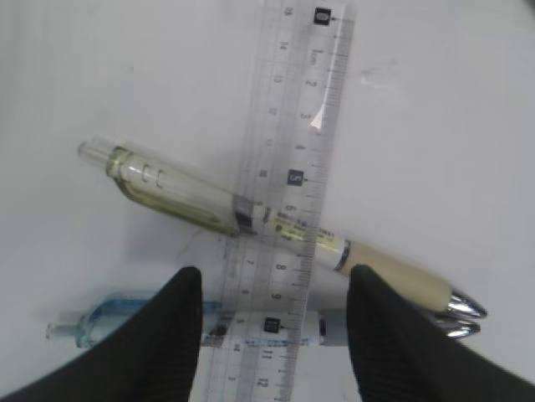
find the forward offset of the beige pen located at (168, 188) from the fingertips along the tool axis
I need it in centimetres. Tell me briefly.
3.2 cm more.
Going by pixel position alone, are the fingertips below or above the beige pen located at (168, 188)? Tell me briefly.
The fingertips appear below the beige pen located at (168, 188) in the picture.
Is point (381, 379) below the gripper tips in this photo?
Yes.
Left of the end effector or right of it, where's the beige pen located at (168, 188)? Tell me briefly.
It's left for the beige pen located at (168, 188).
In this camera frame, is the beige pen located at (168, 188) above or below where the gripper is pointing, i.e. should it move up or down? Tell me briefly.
Up in the wrist-cam view.
